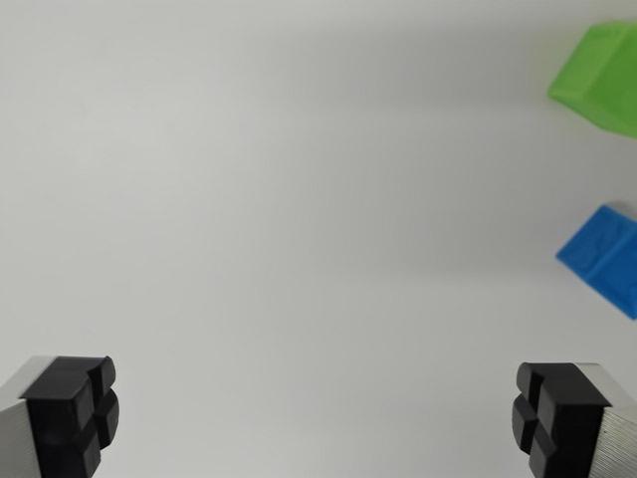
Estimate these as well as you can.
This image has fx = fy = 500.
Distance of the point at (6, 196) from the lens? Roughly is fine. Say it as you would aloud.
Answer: four hundred millimetres
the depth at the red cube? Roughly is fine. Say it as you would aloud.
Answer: no red cube visible
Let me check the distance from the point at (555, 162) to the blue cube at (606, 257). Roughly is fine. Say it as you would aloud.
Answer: eighty-one millimetres
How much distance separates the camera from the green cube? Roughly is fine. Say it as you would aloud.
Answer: three hundred twenty millimetres
